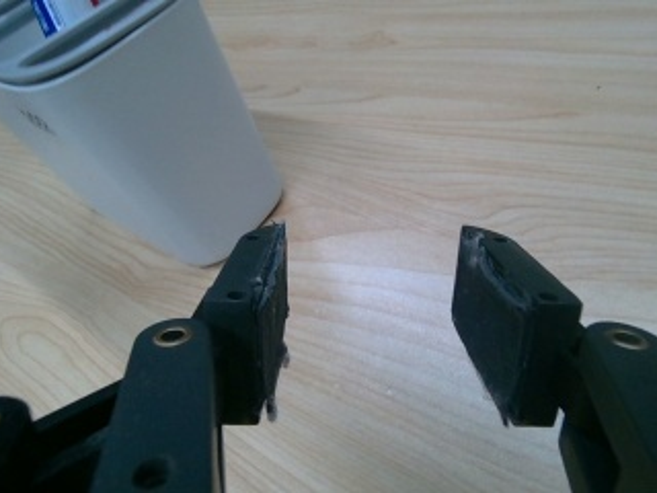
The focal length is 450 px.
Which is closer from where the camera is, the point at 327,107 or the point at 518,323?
the point at 518,323

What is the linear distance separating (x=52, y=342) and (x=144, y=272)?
0.057 metres

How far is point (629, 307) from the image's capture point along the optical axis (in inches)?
6.16

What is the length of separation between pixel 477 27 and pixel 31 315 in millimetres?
328

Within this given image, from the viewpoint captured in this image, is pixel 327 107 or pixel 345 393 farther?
pixel 327 107

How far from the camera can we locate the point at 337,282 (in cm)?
20.1

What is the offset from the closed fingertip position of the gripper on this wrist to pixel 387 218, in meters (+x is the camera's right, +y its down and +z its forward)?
(0.018, -0.020, 0.104)

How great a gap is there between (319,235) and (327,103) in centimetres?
11.4

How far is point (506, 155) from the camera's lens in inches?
8.61

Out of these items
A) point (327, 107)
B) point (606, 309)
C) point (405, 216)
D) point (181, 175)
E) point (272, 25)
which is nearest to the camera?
point (606, 309)

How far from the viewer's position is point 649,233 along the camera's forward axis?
17.1 centimetres

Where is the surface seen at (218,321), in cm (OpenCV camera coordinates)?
(-1.8, 1.3, 7.5)

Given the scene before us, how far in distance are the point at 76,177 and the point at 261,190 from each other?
3.56 inches

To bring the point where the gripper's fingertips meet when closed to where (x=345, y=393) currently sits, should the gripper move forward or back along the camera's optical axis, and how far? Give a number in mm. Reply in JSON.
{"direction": "forward", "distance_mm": 56}

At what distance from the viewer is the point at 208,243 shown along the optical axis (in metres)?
0.215

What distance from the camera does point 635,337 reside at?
6.7cm

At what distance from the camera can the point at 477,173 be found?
21.7 cm

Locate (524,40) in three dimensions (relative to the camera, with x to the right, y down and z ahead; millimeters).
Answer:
(122, -128, 274)

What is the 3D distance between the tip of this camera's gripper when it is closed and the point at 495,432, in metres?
0.078

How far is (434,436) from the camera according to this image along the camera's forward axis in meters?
0.150

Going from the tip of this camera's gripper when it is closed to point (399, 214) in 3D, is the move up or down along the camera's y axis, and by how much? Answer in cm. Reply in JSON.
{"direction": "up", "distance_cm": 2.2}

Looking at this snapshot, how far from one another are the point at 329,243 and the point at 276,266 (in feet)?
0.415

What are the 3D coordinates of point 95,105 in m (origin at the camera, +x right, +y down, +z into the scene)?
(-0.080, -0.048, 0.153)

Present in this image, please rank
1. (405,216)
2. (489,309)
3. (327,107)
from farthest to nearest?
(327,107) > (405,216) > (489,309)

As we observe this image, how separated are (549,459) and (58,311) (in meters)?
0.244

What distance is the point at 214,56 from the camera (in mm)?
181

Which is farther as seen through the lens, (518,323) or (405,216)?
(405,216)
